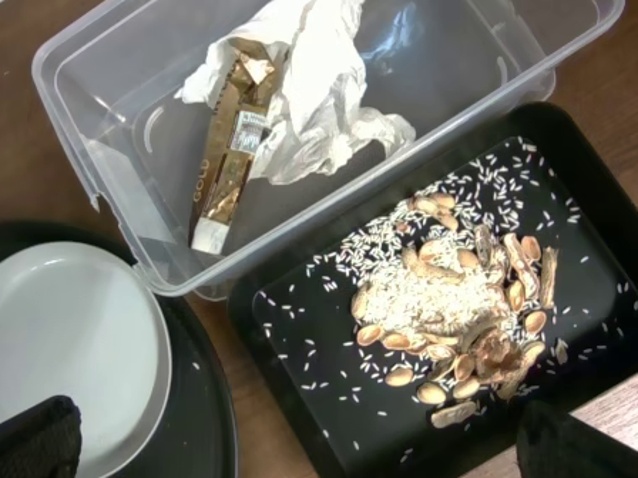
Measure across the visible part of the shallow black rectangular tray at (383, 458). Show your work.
Real span ~ 27.2 cm
Opposite edges: (283, 410), (633, 206)
Span in the image = sqrt((633 - 283)**2 + (410 - 206)**2) = 405 px
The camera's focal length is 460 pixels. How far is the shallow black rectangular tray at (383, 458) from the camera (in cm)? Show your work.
Depth = focal length * real span / span in the image = 460 * 27.2 / 405 = 30.9 cm
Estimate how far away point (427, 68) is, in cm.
36.5
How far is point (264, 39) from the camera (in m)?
0.347
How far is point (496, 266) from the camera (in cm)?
33.6
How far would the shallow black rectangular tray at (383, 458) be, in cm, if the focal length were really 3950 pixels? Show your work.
Depth = focal length * real span / span in the image = 3950 * 27.2 / 405 = 265.3 cm
